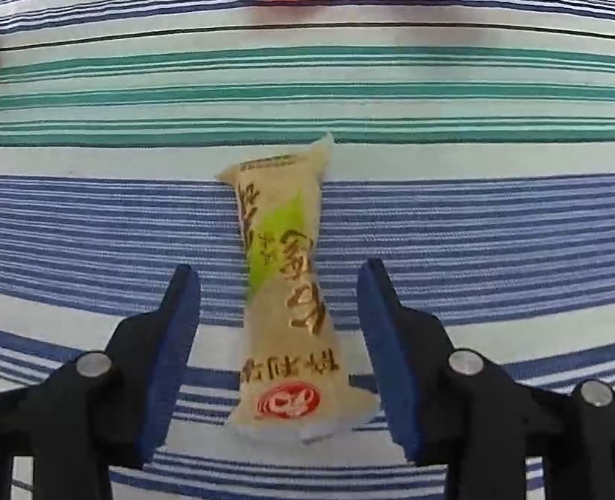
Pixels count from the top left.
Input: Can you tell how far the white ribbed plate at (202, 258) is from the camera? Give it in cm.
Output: no white ribbed plate visible
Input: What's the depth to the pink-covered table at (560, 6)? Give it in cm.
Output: not in this picture
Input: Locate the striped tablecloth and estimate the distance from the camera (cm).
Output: (496, 122), 16.8 cm
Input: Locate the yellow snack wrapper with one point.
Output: (286, 308)
